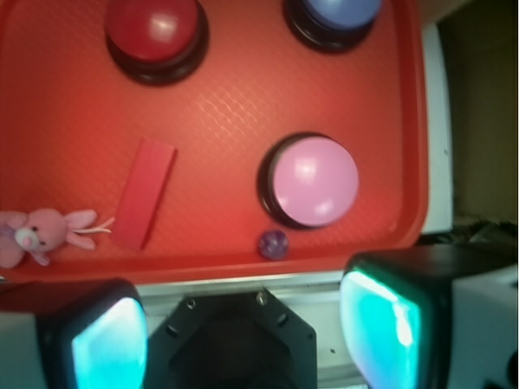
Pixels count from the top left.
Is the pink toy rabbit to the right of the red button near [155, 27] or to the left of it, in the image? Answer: Left.
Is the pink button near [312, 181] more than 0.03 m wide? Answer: Yes.
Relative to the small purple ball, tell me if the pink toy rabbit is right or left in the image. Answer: Left.
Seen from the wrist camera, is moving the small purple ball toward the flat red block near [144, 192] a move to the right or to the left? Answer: Left.
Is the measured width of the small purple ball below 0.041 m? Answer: Yes.
